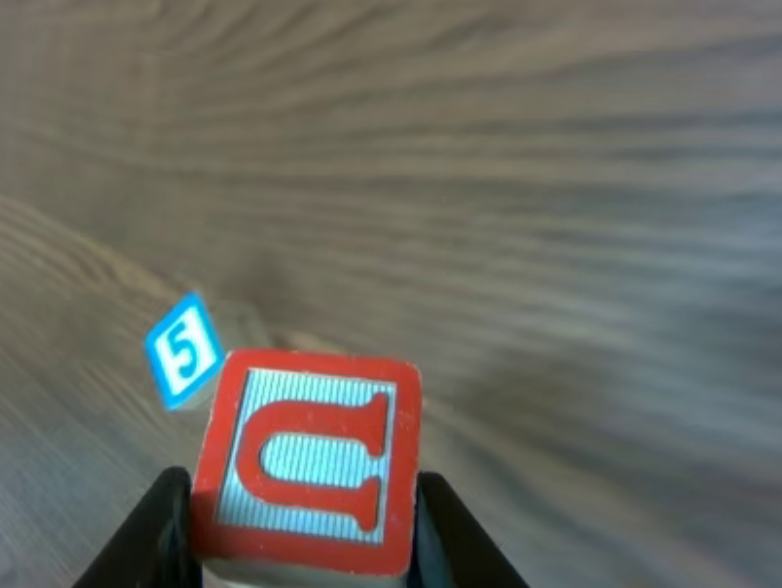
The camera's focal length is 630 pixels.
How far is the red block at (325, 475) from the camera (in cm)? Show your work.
Physical span ≈ 3.0 cm
Edge pixels: (200, 466), (415, 483)
Span in the image = √((415 − 200)² + (483 − 466)²) = 216 px
Distance from the camera = focal length × physical span ÷ span in the image = 630 × 3.0 ÷ 216 = 8.8 cm
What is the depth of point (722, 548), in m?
0.140
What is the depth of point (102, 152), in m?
0.314
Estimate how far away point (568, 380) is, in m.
0.165
